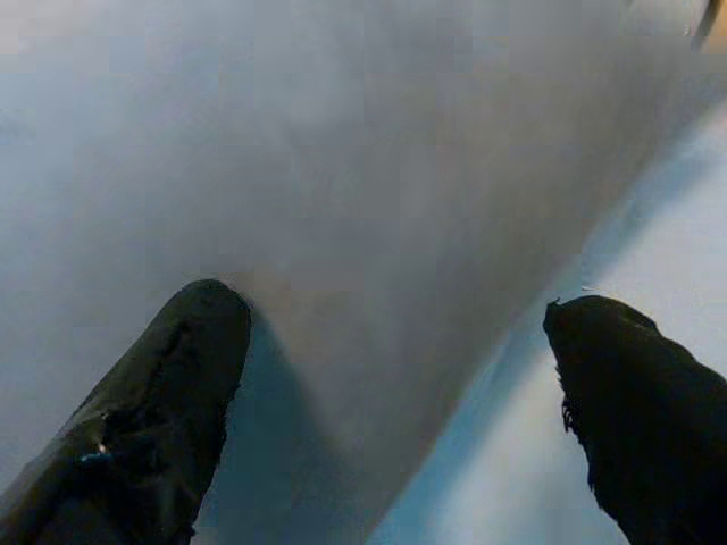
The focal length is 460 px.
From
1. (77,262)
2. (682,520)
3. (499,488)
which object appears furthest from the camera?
(499,488)

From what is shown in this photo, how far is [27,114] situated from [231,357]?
0.229 ft

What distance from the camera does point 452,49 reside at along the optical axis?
0.427 ft

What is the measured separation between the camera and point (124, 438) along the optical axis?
0.058 metres

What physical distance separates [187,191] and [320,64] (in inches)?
1.74

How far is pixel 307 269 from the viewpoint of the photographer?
0.364 ft

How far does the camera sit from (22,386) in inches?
3.52

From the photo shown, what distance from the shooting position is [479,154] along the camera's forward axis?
5.40 inches

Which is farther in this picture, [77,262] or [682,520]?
[77,262]

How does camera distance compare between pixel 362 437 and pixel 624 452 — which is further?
pixel 362 437

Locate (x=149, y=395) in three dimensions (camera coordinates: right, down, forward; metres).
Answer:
(-0.028, 0.017, 0.062)

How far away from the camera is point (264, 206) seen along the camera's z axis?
0.108 meters

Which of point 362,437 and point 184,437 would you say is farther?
point 362,437

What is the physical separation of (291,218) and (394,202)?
0.028 metres

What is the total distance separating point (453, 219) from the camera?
5.16 inches

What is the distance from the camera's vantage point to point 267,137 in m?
0.107

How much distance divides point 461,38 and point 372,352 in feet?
0.303

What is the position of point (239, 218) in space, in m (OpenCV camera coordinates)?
(-0.028, -0.012, 0.106)

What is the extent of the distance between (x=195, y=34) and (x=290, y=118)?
0.096 ft

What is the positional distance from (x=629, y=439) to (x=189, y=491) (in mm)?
68

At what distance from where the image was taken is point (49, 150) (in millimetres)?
96

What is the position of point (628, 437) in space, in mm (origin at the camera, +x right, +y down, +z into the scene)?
(43, 27, 74)

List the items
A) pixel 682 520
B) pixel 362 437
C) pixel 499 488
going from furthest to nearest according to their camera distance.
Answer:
pixel 499 488, pixel 362 437, pixel 682 520
